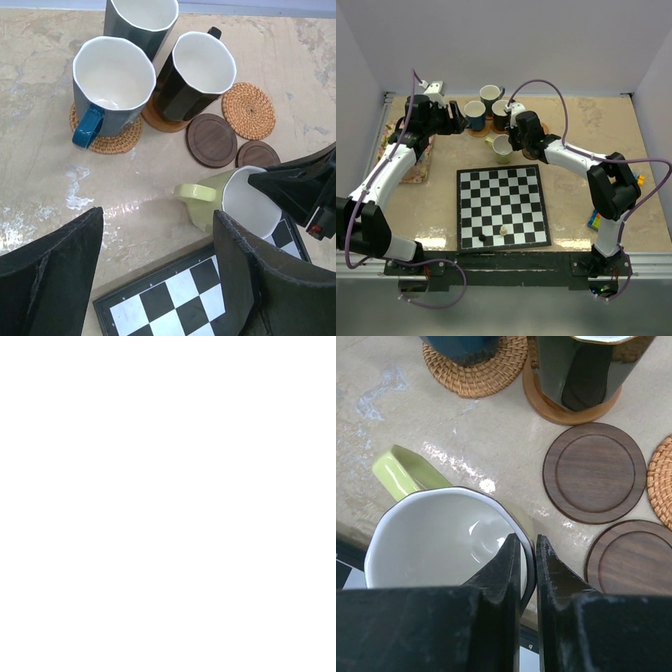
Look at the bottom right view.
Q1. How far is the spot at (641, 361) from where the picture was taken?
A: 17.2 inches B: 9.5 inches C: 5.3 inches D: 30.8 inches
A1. B

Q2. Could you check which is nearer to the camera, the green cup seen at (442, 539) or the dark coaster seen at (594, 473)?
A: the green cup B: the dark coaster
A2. A

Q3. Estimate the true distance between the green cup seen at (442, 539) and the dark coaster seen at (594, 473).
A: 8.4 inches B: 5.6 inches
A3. B

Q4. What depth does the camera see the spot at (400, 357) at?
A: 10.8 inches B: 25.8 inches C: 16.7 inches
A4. A

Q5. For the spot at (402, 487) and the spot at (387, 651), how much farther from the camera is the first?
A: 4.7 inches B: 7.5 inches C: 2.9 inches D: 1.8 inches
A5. A

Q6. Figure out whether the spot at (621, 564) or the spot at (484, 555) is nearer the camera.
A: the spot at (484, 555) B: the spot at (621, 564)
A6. A

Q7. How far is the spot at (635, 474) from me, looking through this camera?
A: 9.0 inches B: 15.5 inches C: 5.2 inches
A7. A

